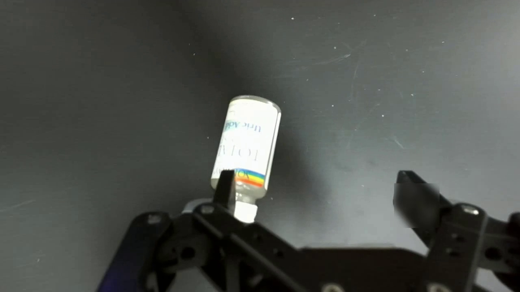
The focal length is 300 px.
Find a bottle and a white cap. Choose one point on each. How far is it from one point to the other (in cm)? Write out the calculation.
Bottle: pixel (250, 132), depth ≈ 25.0 cm
White cap: pixel (246, 209), depth ≈ 24.0 cm
Difference in the image plane ≈ 6.3 cm
Depth difference = 25.0 - 24.0 = 1.0 cm
Total distance = sqrt(difference in the image plane^2 + depth difference^2) = sqrt(6.3^2 + 1.0^2) = 6.4 cm
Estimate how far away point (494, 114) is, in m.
0.340
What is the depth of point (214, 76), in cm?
31.4
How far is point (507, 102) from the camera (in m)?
0.346
